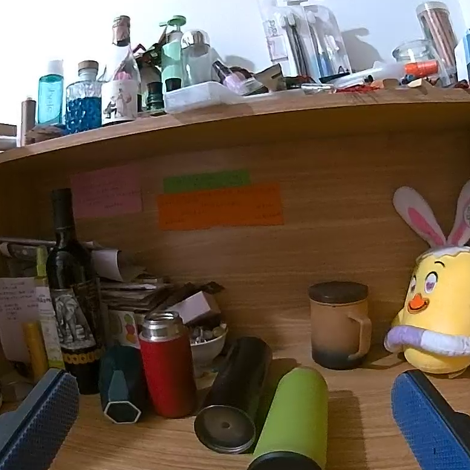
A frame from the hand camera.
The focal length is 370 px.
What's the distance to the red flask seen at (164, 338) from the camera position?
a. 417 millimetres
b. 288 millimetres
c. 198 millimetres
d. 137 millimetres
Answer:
a
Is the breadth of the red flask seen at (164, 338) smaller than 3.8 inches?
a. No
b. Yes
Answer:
b
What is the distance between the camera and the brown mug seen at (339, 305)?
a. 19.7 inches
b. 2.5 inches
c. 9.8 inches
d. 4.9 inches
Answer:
a
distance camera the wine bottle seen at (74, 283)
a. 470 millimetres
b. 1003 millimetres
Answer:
a
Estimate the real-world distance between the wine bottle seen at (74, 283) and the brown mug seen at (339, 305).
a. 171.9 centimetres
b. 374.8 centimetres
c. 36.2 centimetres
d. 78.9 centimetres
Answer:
c
